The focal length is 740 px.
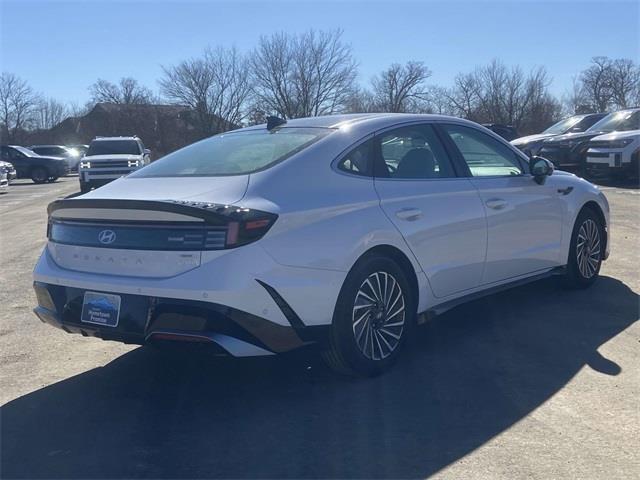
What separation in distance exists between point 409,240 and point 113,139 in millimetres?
18443

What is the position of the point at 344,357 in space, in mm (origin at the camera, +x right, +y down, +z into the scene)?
(144, 689, 4332)

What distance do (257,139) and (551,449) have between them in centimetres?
274

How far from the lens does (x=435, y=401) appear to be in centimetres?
416

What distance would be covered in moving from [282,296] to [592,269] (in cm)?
388

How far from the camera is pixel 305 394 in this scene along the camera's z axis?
4.34 m

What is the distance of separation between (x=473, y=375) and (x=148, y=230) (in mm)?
2166

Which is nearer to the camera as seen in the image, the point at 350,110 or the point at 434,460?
the point at 434,460

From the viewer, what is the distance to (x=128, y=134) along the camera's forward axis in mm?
59531

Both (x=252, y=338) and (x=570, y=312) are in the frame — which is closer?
(x=252, y=338)

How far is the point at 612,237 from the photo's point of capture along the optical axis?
9.59 metres

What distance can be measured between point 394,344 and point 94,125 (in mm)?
63191

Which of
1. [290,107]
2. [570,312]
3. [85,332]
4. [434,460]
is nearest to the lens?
[434,460]

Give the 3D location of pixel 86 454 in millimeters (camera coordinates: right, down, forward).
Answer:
(-1129, 1037, 3570)

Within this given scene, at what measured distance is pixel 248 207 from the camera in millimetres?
3912

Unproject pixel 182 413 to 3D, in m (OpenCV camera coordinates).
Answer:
(-0.76, 0.96, 4.08)

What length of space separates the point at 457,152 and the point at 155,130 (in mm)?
55474

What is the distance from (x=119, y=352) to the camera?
5238 millimetres

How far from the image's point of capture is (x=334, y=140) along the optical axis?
4625 millimetres

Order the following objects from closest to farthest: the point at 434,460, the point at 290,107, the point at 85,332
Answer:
the point at 434,460 → the point at 85,332 → the point at 290,107

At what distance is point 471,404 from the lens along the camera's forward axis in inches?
162

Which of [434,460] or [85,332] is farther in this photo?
[85,332]

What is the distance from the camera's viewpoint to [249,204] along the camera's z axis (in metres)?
3.94
